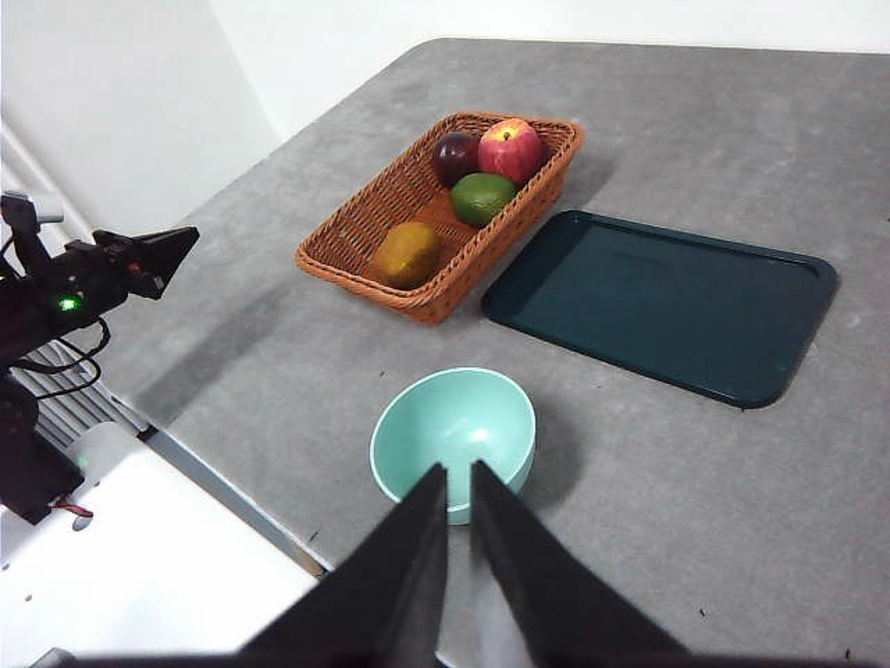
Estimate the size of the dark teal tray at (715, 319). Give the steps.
Actual size ≈ 26.9 cm
Edges: (525, 248), (809, 342)
Apparent size = √((809 - 525)² + (342 - 248)²) = 299 px
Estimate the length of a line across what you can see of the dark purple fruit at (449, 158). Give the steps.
Actual size ≈ 5.2 cm
Edges: (432, 158), (477, 160)
Apparent size = √((477 - 432)² + (160 - 158)²) = 45 px
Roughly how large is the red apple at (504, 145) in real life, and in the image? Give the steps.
Actual size ≈ 6.8 cm
Edges: (483, 136), (541, 162)
Apparent size = √((541 - 483)² + (162 - 136)²) = 64 px
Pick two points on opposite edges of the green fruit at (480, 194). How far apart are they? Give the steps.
Actual size ≈ 6.0 cm
Edges: (457, 217), (499, 176)
Apparent size = √((499 - 457)² + (217 - 176)²) = 59 px
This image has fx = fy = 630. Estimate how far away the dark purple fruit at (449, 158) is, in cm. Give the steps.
Depth = focal length × actual size / apparent size = 630 × 5.2 / 45 = 72.8 cm
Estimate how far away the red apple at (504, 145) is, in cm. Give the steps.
Depth = focal length × actual size / apparent size = 630 × 6.8 / 64 = 66.9 cm
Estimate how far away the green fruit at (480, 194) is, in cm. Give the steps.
Depth = focal length × actual size / apparent size = 630 × 6.0 / 59 = 64.1 cm
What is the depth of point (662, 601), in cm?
37.9
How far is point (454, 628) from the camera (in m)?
0.402
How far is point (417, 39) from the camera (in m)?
1.140
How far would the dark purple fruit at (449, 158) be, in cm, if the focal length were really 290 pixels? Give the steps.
Depth = focal length × actual size / apparent size = 290 × 5.2 / 45 = 33.5 cm
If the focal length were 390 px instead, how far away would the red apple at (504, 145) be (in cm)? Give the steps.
Depth = focal length × actual size / apparent size = 390 × 6.8 / 64 = 41.4 cm
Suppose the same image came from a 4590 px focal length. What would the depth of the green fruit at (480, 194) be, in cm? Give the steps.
Depth = focal length × actual size / apparent size = 4590 × 6.0 / 59 = 466.8 cm
